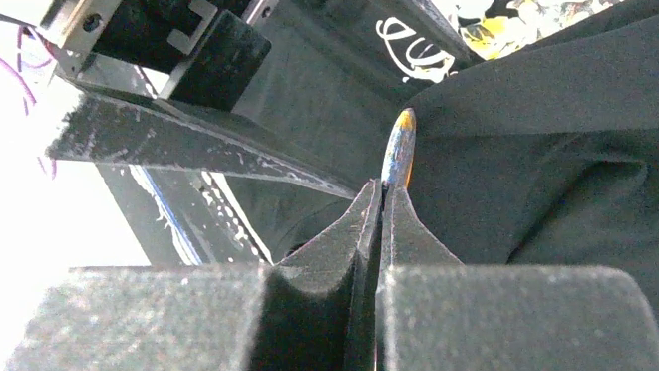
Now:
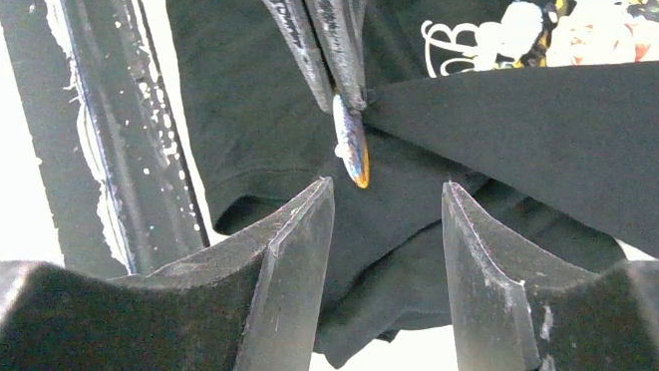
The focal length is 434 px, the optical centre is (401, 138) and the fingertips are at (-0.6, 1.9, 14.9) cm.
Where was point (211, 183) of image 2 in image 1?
[273, 246]
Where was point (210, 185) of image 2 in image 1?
[273, 248]
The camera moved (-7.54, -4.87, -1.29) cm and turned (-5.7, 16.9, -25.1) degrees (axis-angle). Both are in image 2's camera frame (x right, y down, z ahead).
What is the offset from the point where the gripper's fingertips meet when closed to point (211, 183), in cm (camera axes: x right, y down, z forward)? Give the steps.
In image 1: (273, 246)
Lens distortion: small
Without the rotation = (273, 246) rotated by (5.7, -16.9, 25.1) degrees = (91, 112)
Disparity in x = 91 - 211 = -120 px
Pixels from centre = 91 - 401 = -310 px
Depth = (focal length * move right - pixels from centre * move ahead) / disparity = (434 * (-7.54) - (-310) * (-1.29)) / (-120) = (-3272.36 - 399.9) / (-120) = -3672.26 / (-120) = 30.6 cm
Right of the camera = (x - centre x) * depth / focal length = (211 - 401) * 30.6 / 434 = -13.4 cm
Down from the camera = (y - centre y) * depth / focal length = (183 - 138) * 30.6 / 434 = 3.2 cm
Offset = (right, down, depth) - fingertips = (-13.4, 3.2, 30.6) - (-0.6, 1.9, 14.9) = (-12.8, 1.3, 15.7) cm
Between the fingers? no
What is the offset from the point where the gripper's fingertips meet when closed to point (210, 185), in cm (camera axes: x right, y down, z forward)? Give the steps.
In image 1: (273, 248)
Lens distortion: small
Without the rotation = (273, 248) rotated by (5.7, -16.9, 25.1) degrees = (90, 114)
Disparity in x = 90 - 210 = -120 px
Pixels from centre = 90 - 401 = -311 px
Depth = (focal length * move right - pixels from centre * move ahead) / disparity = (434 * (-7.54) - (-311) * (-1.29)) / (-120) = (-3272.36 - 401.19) / (-120) = -3673.55 / (-120) = 30.6 cm
Right of the camera = (x - centre x) * depth / focal length = (210 - 401) * 30.6 / 434 = -13.5 cm
Down from the camera = (y - centre y) * depth / focal length = (185 - 138) * 30.6 / 434 = 3.3 cm
Offset = (right, down, depth) - fingertips = (-13.5, 3.3, 30.6) - (-0.6, 1.9, 14.9) = (-12.9, 1.4, 15.7) cm
Between the fingers? no
